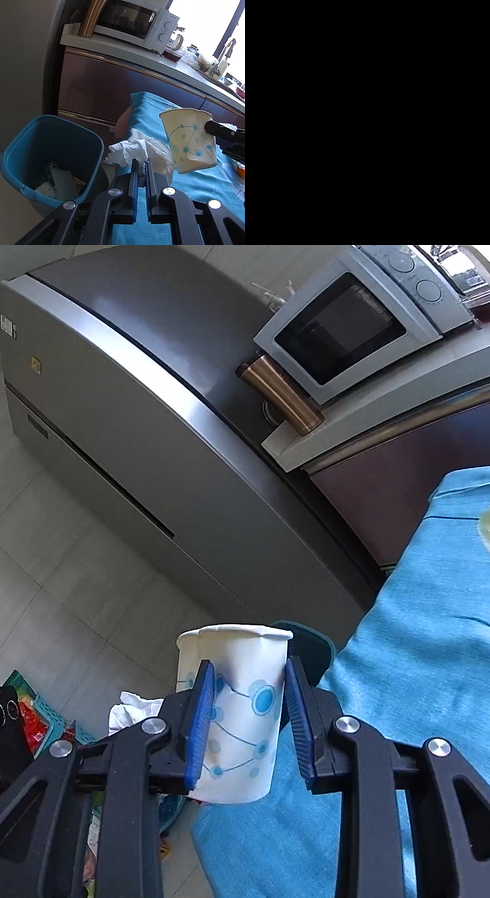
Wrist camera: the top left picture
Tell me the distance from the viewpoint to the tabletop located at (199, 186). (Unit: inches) From the viewpoint of this photo, the tabletop located at (199, 186) is 9.5 inches away.
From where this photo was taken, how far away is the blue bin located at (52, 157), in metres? Along the camera's viewing axis, the blue bin located at (52, 157) is 0.394 metres out.
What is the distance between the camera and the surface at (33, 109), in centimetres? In this image, the depth of the surface at (33, 109) is roughly 59.5 centimetres.
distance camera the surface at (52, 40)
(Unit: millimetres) The range from the camera to the surface at (52, 40) is 449 millimetres.
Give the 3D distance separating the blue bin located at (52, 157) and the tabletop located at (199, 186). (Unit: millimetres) A string stretched from the blue bin located at (52, 157) to the tabletop located at (199, 186) would measure 386 millimetres.
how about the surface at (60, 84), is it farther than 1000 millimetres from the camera no
